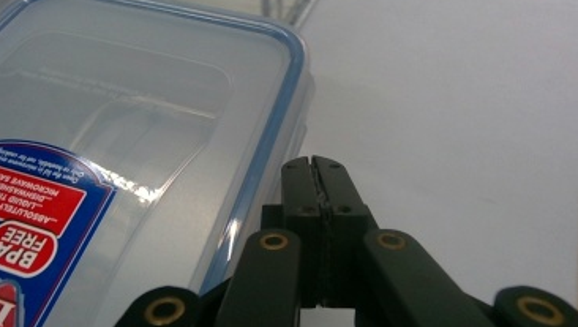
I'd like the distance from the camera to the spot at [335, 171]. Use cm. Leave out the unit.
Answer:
10.7
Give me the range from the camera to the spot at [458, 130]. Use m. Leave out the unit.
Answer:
0.185
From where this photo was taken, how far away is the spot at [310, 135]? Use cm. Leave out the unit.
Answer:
18.3
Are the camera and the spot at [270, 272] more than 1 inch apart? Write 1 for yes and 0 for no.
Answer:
1
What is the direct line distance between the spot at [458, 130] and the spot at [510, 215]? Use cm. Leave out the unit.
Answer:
5.0
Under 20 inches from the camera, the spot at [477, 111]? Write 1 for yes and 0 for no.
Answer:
1
